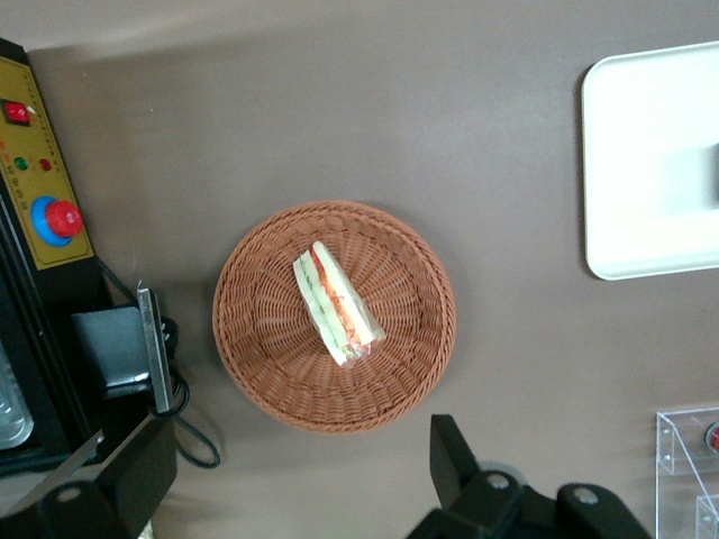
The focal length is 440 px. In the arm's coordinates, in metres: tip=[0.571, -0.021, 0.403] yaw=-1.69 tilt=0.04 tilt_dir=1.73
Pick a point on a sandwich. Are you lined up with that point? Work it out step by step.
Sandwich: pixel (351, 331)
Going straight down, the gripper lands at: (362, 262)
Gap right in the picture: about -0.009 m
Gap up in the picture: about -0.058 m
Picture right, in the arm's axes = (cos(yaw), sin(yaw)) = (cos(-1.69), sin(-1.69)) = (-0.119, -0.993)
Picture up, in the arm's axes = (-sin(yaw), cos(yaw)) = (0.993, -0.119)
Move = gap right * picture right + gap up * picture up = -0.009 * (-0.119, -0.993) + (-0.058) * (0.993, -0.119) = (-0.057, 0.016) m
Goal = tip + move = (0.571, -0.021) + (-0.057, 0.016) = (0.514, -0.005) m
Length of the move = sqrt((-0.057)^2 + 0.016^2) = 0.059 m
Lined up (within 0.02 m)? 0.059 >= 0.02, so no
